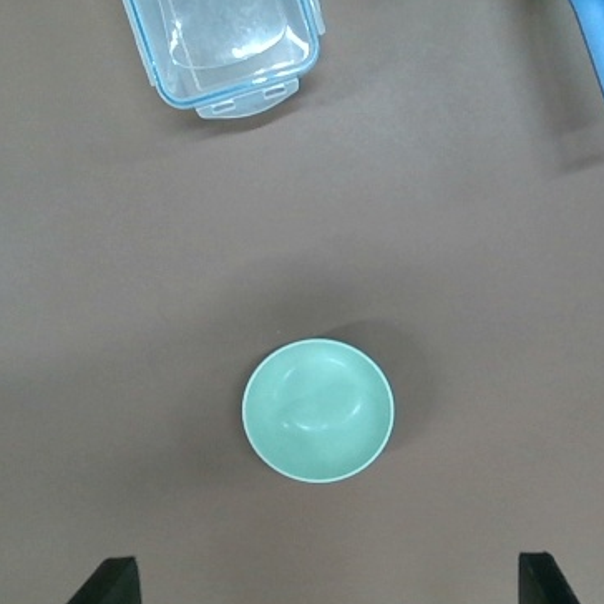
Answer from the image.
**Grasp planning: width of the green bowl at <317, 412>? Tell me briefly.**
About 138 millimetres across.

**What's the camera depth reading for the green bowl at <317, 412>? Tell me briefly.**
The camera is 615 millimetres from the green bowl at <317, 412>.

